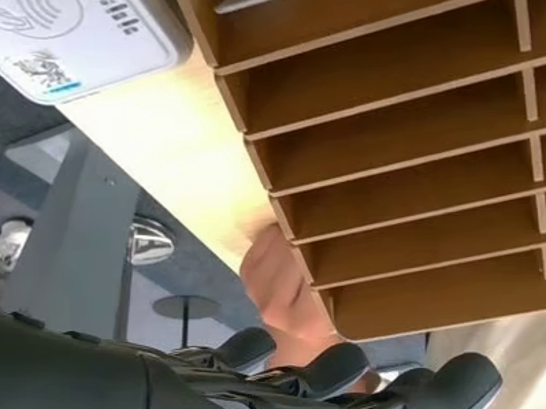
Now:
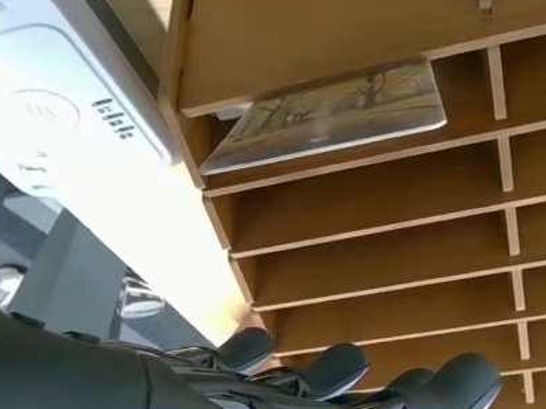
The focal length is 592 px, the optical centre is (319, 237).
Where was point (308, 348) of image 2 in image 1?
[326, 233]
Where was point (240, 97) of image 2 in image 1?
out of view
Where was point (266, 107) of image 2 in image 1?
out of view
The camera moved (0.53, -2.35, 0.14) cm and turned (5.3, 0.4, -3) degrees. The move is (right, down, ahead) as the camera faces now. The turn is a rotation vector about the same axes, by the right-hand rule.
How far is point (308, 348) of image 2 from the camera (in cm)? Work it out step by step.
Same point in image 1: (326, 233)
Lens distortion: small
Without the rotation = (326, 233) rotated by (-5.3, -0.4, 3) degrees = (321, 288)
Shift in y = 288 - 348 = -60 px
Pixels from centre = 288 - 237 = 51 px
Depth = (focal length × move down - pixels from centre × move ahead) / shift = (592 × (-2.35) - 51 × 0.14) / (-60) = (-1391.2 - 7.14) / (-60) = -1398.34 / (-60) = 23.3 cm
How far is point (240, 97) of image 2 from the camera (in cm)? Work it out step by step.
Same point in image 1: out of view, so can't triangulate
Depth by eye ≈ 17.6 cm
